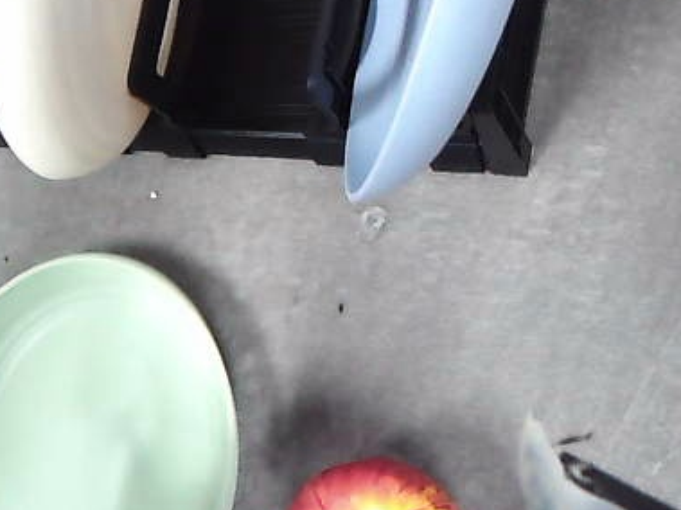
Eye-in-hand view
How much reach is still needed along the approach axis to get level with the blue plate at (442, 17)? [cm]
10.8
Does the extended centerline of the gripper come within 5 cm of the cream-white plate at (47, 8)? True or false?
false
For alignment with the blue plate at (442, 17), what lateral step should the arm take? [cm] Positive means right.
+5.0
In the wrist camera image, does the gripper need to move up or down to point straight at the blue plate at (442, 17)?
up
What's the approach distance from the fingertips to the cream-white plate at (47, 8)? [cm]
17.8
